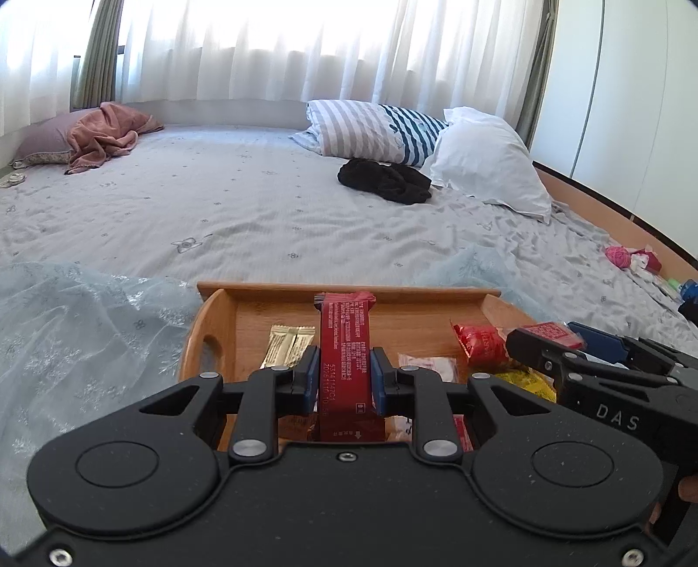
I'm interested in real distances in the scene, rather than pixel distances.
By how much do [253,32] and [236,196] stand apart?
113.4 centimetres

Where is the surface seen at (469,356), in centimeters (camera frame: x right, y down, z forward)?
(11.1, 7.4, 27.9)

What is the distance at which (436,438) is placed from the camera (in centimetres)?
6.3

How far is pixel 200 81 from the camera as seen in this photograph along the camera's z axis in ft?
3.94

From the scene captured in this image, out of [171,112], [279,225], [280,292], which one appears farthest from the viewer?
[171,112]

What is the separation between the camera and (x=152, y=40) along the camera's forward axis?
1008mm

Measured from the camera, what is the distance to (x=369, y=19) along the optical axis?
3.923 ft

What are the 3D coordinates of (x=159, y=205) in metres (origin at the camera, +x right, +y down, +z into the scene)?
(-0.340, -0.125, 0.505)

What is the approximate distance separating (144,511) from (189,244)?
0.42 m

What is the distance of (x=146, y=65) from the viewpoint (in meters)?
1.07

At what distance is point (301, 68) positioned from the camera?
128.8 centimetres

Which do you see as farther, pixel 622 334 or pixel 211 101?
pixel 211 101

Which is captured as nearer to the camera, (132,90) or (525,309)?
(525,309)

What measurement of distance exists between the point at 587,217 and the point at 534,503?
1499 mm

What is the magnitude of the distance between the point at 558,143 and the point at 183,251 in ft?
5.46

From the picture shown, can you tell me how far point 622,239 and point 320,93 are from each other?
1477 millimetres

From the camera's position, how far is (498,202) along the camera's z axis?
92.1 cm

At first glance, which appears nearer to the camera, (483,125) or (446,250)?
(446,250)

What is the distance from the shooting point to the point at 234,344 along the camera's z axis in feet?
0.88

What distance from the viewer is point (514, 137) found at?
0.99 meters

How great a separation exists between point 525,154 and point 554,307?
29.73 inches

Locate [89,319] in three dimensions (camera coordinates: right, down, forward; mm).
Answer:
(-243, 41, 232)

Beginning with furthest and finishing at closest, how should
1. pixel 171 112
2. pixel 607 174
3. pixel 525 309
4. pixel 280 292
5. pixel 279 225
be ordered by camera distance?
1. pixel 171 112
2. pixel 607 174
3. pixel 279 225
4. pixel 525 309
5. pixel 280 292
